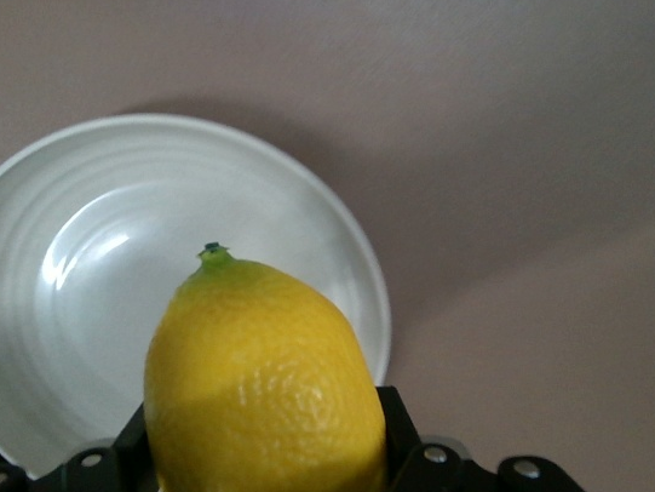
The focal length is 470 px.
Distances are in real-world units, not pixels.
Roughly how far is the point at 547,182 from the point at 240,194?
139 mm

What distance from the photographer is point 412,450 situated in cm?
11.6

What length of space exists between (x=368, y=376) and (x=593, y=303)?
0.163 m

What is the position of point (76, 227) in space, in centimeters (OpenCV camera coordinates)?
(-10.9, -0.8, 19.8)

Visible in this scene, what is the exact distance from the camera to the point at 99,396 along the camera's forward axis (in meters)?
0.220

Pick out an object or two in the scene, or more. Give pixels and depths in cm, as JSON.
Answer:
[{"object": "lemon", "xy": [265, 394], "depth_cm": 10.3}, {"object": "bare plate", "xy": [62, 267], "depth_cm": 20.3}]

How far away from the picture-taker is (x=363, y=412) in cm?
11.6

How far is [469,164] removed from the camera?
0.696ft

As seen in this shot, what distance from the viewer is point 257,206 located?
200mm

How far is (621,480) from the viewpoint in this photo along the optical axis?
0.271 metres

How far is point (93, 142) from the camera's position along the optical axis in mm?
177

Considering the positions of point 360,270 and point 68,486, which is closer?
point 68,486

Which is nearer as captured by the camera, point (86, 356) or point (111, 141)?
point (111, 141)

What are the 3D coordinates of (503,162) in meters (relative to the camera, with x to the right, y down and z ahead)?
(0.079, -0.037, 0.213)

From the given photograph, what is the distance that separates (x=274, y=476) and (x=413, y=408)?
16.2 cm

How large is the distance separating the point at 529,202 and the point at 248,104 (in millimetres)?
135

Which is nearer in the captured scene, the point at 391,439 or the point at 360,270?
the point at 391,439

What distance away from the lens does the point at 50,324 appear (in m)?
0.210
